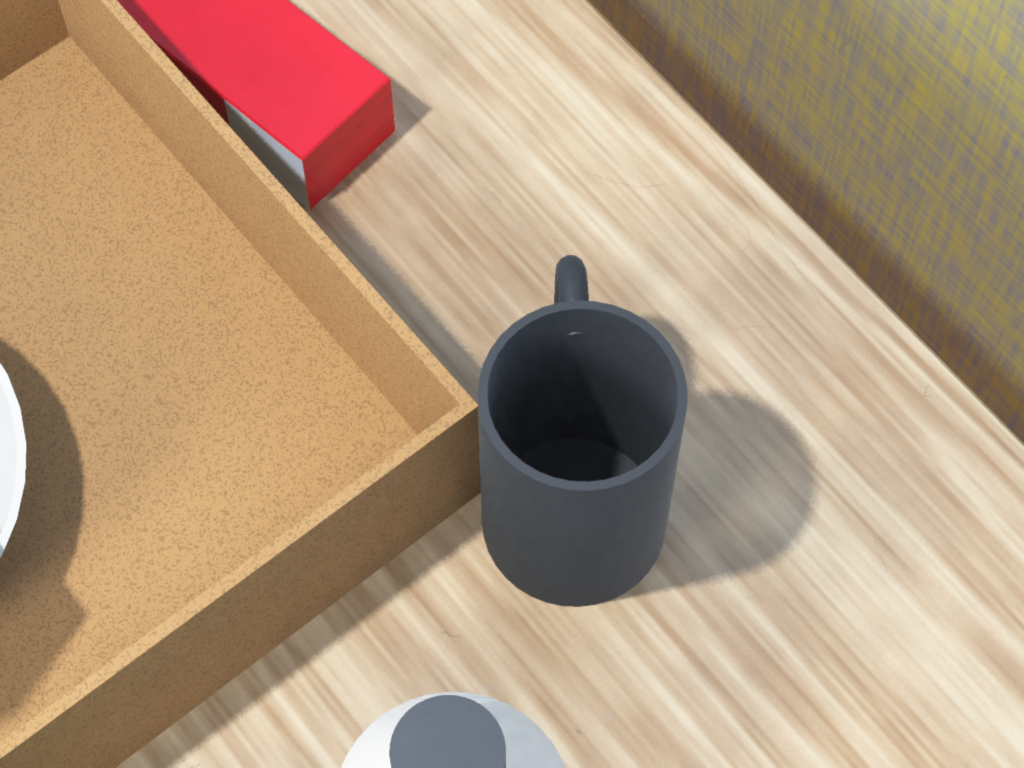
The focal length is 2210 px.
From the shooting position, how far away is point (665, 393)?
2.378 feet

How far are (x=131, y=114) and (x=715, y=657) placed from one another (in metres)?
0.312

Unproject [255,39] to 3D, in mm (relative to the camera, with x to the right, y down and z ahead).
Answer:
(-97, -131, 837)

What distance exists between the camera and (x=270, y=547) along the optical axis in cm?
71.0

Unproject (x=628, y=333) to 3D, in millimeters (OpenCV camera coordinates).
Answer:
(38, -16, 718)

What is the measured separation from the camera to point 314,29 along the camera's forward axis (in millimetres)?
839

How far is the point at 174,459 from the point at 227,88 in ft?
0.464

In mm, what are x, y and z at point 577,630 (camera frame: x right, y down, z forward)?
(23, 87, 777)

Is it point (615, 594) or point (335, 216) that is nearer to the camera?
point (615, 594)

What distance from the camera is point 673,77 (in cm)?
125.7

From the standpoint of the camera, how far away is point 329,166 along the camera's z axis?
83.7 cm

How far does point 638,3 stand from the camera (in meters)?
1.237

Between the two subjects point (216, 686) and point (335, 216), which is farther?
point (335, 216)

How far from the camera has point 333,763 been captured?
75.7 centimetres

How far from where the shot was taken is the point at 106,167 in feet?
2.803

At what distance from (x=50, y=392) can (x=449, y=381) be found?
168mm

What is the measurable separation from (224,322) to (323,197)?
6.5 cm

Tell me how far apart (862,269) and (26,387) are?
21.31 inches

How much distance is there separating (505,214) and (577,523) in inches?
7.06

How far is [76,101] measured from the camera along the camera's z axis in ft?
2.845
